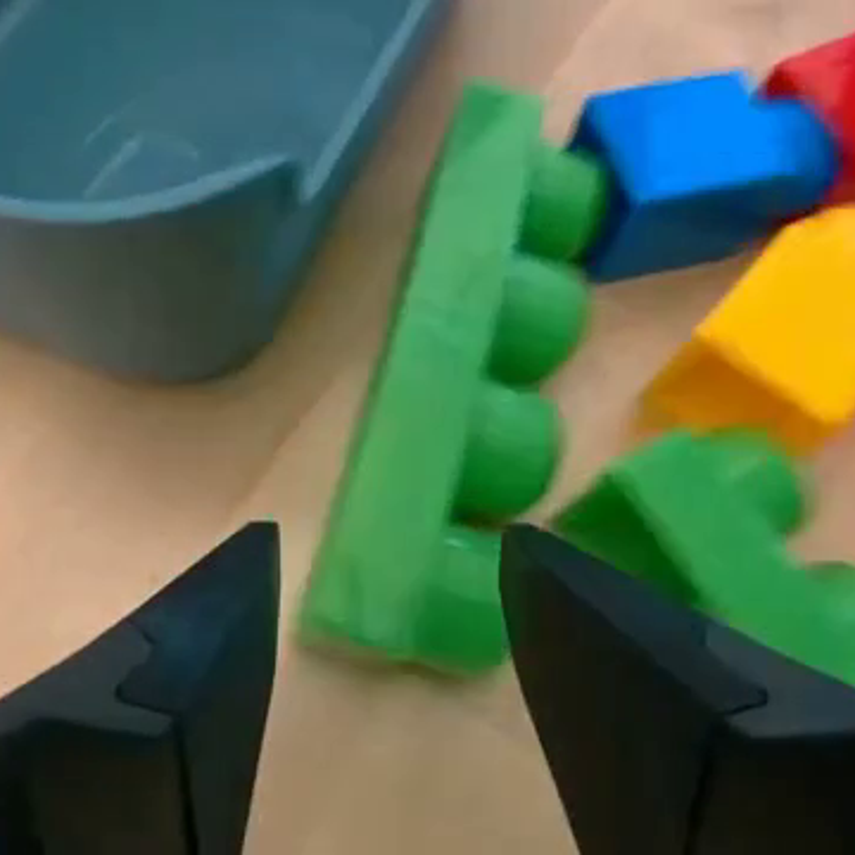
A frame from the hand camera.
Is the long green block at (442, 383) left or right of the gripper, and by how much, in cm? 1.2cm right.
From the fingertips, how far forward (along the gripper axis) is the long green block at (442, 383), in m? 0.037m.
